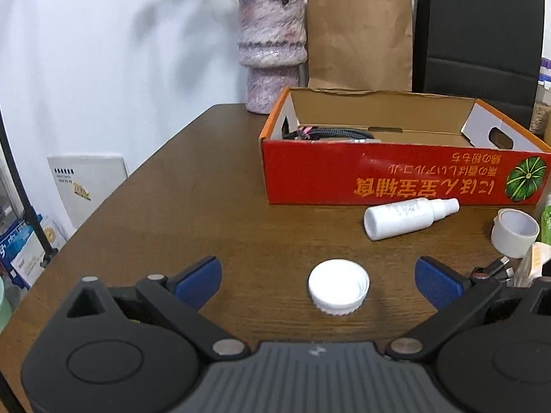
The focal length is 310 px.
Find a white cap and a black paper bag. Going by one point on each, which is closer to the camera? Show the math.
White cap: at (339, 286), depth ~ 19.4 cm
Black paper bag: at (479, 42), depth ~ 46.0 cm
Comparison: 19.4 < 46.0
Closer to the camera: white cap
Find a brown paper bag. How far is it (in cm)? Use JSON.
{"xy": [358, 38], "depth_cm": 52.3}
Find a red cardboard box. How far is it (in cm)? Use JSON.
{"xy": [402, 172], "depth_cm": 28.1}
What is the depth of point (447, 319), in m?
0.07
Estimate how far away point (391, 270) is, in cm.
22.7
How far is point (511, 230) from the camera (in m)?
0.25
